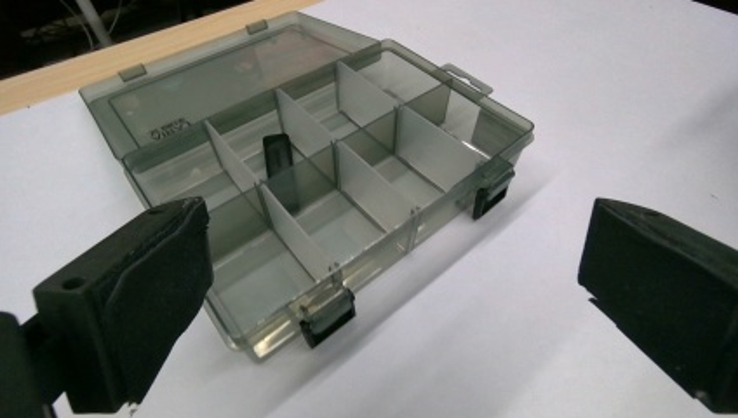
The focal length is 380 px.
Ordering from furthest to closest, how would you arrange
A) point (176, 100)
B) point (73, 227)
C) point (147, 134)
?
point (176, 100), point (147, 134), point (73, 227)

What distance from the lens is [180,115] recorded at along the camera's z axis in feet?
0.902

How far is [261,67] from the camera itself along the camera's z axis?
31.8 cm

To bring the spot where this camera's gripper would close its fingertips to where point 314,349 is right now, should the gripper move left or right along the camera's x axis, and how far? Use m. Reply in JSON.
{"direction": "left", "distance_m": 0.036}

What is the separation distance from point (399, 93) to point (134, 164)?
0.185 m

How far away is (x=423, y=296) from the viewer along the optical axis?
0.197m

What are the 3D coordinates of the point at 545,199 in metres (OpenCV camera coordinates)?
(0.111, -0.006, 0.238)

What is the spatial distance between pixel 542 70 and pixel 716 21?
8.72 inches

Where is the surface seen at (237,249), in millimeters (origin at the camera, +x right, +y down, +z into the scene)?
(-73, 23, 210)

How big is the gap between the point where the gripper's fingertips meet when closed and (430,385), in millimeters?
94

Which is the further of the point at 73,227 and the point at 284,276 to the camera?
the point at 73,227

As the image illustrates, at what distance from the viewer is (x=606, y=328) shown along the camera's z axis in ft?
0.615

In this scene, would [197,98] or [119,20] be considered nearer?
[197,98]

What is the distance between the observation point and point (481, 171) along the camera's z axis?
198 millimetres

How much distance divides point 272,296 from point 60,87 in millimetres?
307

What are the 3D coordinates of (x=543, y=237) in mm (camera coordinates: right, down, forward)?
(102, 17, 220)

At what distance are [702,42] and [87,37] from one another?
1.851 meters

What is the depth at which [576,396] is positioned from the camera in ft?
0.552

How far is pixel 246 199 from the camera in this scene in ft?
0.622

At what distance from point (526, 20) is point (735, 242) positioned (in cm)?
27.0

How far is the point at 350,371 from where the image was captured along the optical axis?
174 mm

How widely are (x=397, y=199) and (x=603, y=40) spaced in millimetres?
311

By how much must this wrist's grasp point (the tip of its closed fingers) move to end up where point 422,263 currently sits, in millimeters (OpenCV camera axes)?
(20, 23, 95)

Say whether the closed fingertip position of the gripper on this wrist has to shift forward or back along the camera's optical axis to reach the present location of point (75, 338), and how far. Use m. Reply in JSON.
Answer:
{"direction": "back", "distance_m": 0.058}

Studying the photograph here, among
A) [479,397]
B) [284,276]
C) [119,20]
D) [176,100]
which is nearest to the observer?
[479,397]

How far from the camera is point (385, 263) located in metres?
0.197

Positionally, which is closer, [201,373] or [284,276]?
[201,373]
